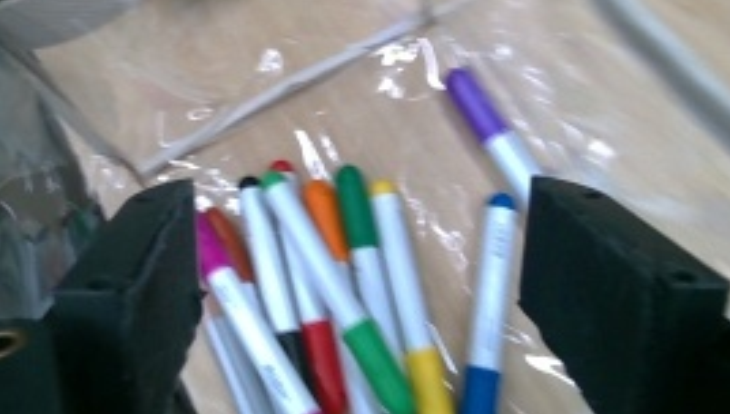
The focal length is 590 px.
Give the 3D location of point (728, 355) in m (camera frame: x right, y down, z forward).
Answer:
(0.042, 0.017, 0.073)

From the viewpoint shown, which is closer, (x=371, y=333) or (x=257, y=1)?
(x=371, y=333)

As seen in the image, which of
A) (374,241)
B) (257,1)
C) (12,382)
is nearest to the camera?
(12,382)

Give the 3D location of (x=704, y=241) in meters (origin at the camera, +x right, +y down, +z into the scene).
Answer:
(0.173, 0.017, 0.319)

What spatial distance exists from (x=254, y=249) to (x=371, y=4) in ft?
0.558

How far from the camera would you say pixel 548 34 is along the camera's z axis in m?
0.355

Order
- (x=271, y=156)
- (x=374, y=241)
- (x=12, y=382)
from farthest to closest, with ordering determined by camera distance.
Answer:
(x=271, y=156) > (x=374, y=241) > (x=12, y=382)

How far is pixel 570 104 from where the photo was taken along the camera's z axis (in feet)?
1.120

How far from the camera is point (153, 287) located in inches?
2.94

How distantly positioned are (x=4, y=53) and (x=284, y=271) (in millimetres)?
165

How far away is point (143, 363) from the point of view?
0.071 meters

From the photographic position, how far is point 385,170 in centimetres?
33.1

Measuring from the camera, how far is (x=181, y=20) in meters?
0.361

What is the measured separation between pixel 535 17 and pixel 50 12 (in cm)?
27.7

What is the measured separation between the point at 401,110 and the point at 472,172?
5.4cm

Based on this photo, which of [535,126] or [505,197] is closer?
[505,197]

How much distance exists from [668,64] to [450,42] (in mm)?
241

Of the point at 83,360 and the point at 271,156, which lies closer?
the point at 83,360

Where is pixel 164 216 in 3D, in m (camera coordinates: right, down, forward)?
(-0.030, 0.001, 0.086)

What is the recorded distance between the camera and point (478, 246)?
319mm

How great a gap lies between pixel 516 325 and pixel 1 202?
1.056 ft

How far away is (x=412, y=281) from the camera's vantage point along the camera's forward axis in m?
0.299

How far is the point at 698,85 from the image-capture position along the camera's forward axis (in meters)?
0.120
